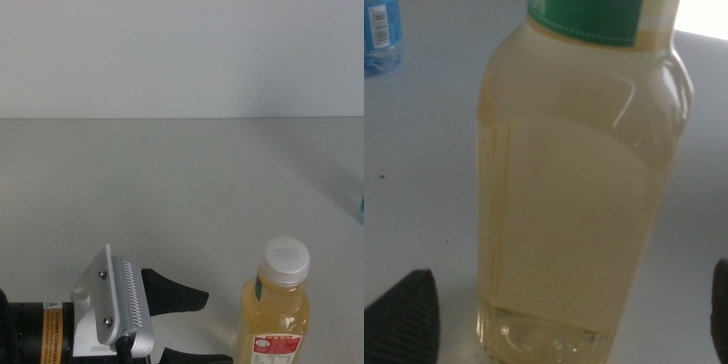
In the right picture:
<question>In the tool frame, what's the up-or-down component of the offset to the juice bottle at (579, 192) from the tool axis?</question>
<answer>up by 20 mm</answer>
<question>Give the along-axis distance from the fingertip plane to the juice bottle at (579, 192).
[1] 13 mm [2] 27 mm</question>
<answer>[2] 27 mm</answer>
